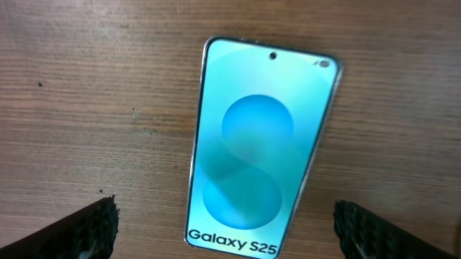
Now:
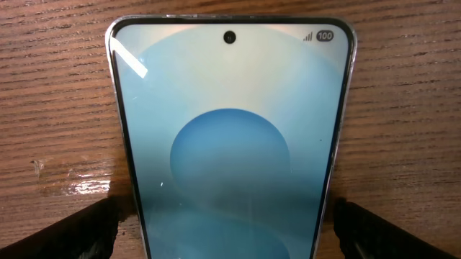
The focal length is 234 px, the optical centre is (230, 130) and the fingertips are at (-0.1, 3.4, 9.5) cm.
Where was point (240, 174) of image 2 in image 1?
[262, 136]
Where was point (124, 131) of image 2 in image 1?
[200, 99]
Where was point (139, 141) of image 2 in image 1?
[207, 106]
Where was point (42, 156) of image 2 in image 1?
[140, 106]
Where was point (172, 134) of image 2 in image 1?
[227, 105]
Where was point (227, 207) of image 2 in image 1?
[248, 157]
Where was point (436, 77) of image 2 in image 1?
[388, 98]
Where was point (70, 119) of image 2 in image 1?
[165, 86]
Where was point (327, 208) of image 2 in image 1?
[312, 168]
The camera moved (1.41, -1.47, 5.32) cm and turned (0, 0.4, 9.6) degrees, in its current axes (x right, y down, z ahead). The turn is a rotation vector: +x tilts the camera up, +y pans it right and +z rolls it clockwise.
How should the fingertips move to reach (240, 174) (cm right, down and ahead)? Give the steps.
Same point in image 1: (262, 136)
Lens distortion: small
Without the rotation = (262, 136) rotated by (0, -0.4, -9.6) degrees = (261, 131)
Parallax in y = 131 - 174 = -43 px
Pixels from centre = 131 - 130 = 1 px
Depth = (focal length * move down - pixels from centre * move ahead) / parallax = (234 * (-1.47) - 1 * 5.32) / (-43) = (-343.98 - 5.32) / (-43) = -349.3 / (-43) = 8.1 cm
Right of the camera = (x - centre x) * depth / focal length = (240 - 230) * 8.1 / 234 = 0.3 cm
Down from the camera = (y - centre y) * depth / focal length = (174 - 130) * 8.1 / 234 = 1.5 cm
Offset = (right, down, depth) - fingertips = (0.3, 1.5, 8.1) - (-0.1, 3.4, 9.5) = (0.4, -1.9, -1.4) cm
Between the fingers? no
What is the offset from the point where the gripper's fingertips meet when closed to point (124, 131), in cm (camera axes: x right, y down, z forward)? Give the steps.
Same point in image 1: (200, 99)
Lens distortion: small
Without the rotation = (200, 99) rotated by (0, -0.4, -9.6) degrees = (194, 105)
Parallax in x = 194 - 124 = 70 px
Pixels from centre = 194 - 230 = -36 px
Depth = (focal length * move right - pixels from centre * move ahead) / parallax = (234 * 1.41 - (-36) * 5.32) / 70 = (329.94 - (-191.52)) / 70 = 521.46 / 70 = 7.4 cm
Right of the camera = (x - centre x) * depth / focal length = (124 - 230) * 7.4 / 234 = -3.4 cm
Down from the camera = (y - centre y) * depth / focal length = (131 - 130) * 7.4 / 234 = 0.0 cm
Offset = (right, down, depth) - fingertips = (-3.4, 0.0, 7.4) - (-0.1, 3.4, 9.5) = (-3.3, -3.4, -2.1) cm
Between the fingers? no
